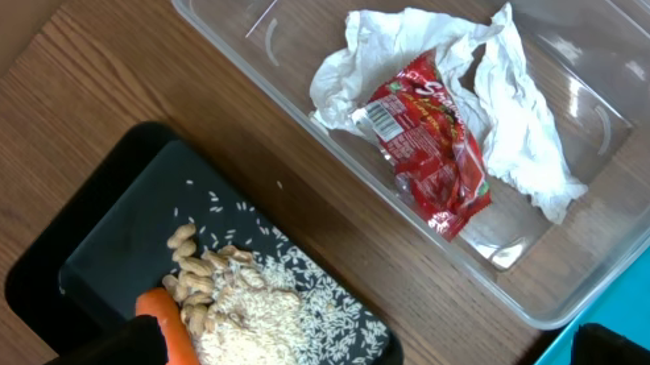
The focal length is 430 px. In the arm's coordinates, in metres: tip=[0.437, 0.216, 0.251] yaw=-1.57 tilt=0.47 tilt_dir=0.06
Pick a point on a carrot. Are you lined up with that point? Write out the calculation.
Carrot: at (154, 303)
Going straight down, the gripper lands at: (377, 235)
Error right in the image ≈ -0.172 m
Error up in the image ≈ -0.055 m
Image right, in the arm's axes = (cos(yaw), sin(yaw)) = (cos(-1.57), sin(-1.57)) = (0.001, -1.000)
Image up, in the arm's axes = (-sin(yaw), cos(yaw)) = (1.000, 0.001)
Move = error right * image right + error up * image up = -0.172 * (0.001, -1.000) + (-0.055) * (1.000, 0.001) = (-0.055, 0.172) m
Target = tip + move = (0.437, 0.216) + (-0.055, 0.172) = (0.382, 0.388) m
Length of the move = sqrt((-0.055)^2 + 0.172^2) = 0.181 m
Lined up (within 0.02 m)? 0.181 >= 0.02, so no
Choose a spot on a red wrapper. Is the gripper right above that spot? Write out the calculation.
Red wrapper: at (410, 112)
Going straight down, the gripper lands at: (377, 235)
Error right in the image ≈ 0.022 m
Error up in the image ≈ 0.089 m
Image right, in the arm's axes = (cos(yaw), sin(yaw)) = (cos(-1.57), sin(-1.57)) = (0.001, -1.000)
Image up, in the arm's axes = (-sin(yaw), cos(yaw)) = (1.000, 0.001)
Move = error right * image right + error up * image up = 0.022 * (0.001, -1.000) + 0.089 * (1.000, 0.001) = (0.089, -0.022) m
Target = tip + move = (0.437, 0.216) + (0.089, -0.022) = (0.526, 0.194) m
Length of the move = sqrt(0.089^2 + (-0.022)^2) = 0.092 m
Lined up (within 0.02 m)? 0.092 >= 0.02, so no
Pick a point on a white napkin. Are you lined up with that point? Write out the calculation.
White napkin: at (506, 115)
Going straight down, the gripper lands at: (377, 235)
Error right in the image ≈ 0.095 m
Error up in the image ≈ 0.092 m
Image right, in the arm's axes = (cos(yaw), sin(yaw)) = (cos(-1.57), sin(-1.57)) = (0.001, -1.000)
Image up, in the arm's axes = (-sin(yaw), cos(yaw)) = (1.000, 0.001)
Move = error right * image right + error up * image up = 0.095 * (0.001, -1.000) + 0.092 * (1.000, 0.001) = (0.092, -0.095) m
Target = tip + move = (0.437, 0.216) + (0.092, -0.095) = (0.529, 0.121) m
Length of the move = sqrt(0.092^2 + (-0.095)^2) = 0.132 m
Lined up (within 0.02 m)? 0.132 >= 0.02, so no
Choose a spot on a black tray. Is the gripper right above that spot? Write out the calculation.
Black tray: at (108, 220)
Going straight down, the gripper lands at: (377, 235)
Error right in the image ≈ -0.225 m
Error up in the image ≈ 0.008 m
Image right, in the arm's axes = (cos(yaw), sin(yaw)) = (cos(-1.57), sin(-1.57)) = (0.001, -1.000)
Image up, in the arm's axes = (-sin(yaw), cos(yaw)) = (1.000, 0.001)
Move = error right * image right + error up * image up = -0.225 * (0.001, -1.000) + 0.008 * (1.000, 0.001) = (0.008, 0.225) m
Target = tip + move = (0.437, 0.216) + (0.008, 0.225) = (0.445, 0.441) m
Length of the move = sqrt(0.008^2 + 0.225^2) = 0.225 m
Lined up (within 0.02 m)? 0.225 >= 0.02, so no
